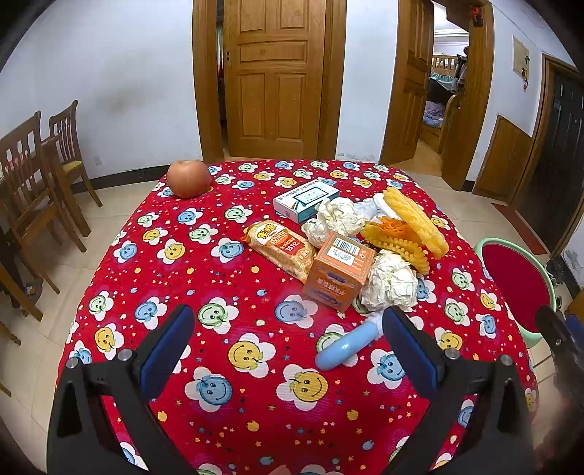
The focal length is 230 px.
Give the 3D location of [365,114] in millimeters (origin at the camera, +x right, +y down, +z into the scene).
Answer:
(523, -873, 1304)

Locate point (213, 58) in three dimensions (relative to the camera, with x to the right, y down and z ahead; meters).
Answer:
(-0.528, -1.276, 1.108)

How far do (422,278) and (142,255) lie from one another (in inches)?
13.58

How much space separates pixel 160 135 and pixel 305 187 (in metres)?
1.59

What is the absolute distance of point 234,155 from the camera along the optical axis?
1866 mm

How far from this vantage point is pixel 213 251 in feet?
0.84

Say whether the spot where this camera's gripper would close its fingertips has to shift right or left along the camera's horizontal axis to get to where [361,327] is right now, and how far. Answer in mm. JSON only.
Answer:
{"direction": "right", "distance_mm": 58}

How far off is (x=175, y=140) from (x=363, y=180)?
153.5 centimetres

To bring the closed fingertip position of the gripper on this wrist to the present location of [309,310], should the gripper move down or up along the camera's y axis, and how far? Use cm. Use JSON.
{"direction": "down", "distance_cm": 2.9}

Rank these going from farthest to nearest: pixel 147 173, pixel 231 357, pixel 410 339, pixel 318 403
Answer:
pixel 147 173
pixel 231 357
pixel 318 403
pixel 410 339

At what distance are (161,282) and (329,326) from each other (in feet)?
0.60

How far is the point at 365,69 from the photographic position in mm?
1076

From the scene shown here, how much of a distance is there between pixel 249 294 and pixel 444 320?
207 millimetres

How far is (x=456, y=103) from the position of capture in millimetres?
1940

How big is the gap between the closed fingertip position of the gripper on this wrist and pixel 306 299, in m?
0.09

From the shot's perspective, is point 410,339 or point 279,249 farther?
point 279,249

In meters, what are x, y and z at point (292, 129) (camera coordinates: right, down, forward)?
(0.030, -0.889, 1.623)

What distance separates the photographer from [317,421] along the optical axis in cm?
12.5

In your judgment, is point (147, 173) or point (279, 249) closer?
point (279, 249)

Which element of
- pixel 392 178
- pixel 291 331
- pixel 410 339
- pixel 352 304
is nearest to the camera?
pixel 410 339

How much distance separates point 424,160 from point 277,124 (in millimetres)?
1750

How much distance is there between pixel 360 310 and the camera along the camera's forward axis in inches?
7.85

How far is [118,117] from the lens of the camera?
1.18m

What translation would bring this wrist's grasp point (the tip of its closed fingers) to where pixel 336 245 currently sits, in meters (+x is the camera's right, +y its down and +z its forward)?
(0.040, -0.032, 0.056)

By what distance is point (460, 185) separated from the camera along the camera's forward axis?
1633mm

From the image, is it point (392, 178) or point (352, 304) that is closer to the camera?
point (352, 304)

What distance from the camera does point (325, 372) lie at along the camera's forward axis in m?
0.16
